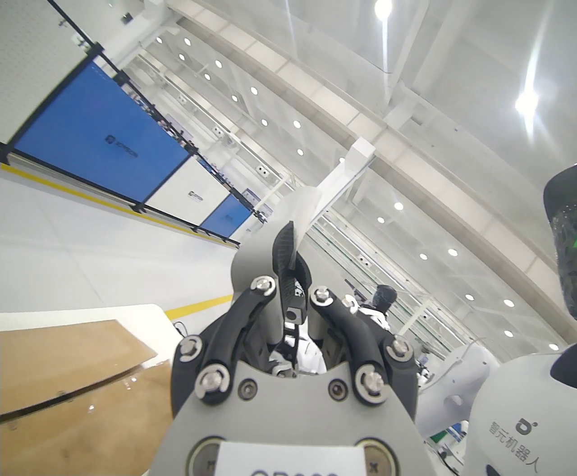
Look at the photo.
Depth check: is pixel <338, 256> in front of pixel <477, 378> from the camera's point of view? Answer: No.
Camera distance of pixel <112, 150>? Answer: Around 2.05 metres.
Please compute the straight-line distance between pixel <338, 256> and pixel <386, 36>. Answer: Somewhere around 7.91 metres.
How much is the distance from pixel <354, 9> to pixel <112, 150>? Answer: They're about 7.75 metres apart.
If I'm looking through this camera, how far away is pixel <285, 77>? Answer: It's 7.88 metres away.
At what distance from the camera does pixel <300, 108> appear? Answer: 8.48 metres.
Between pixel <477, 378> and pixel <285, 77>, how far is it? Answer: It's about 9.79 metres.
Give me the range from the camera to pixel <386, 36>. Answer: I'd say 5.84 metres.
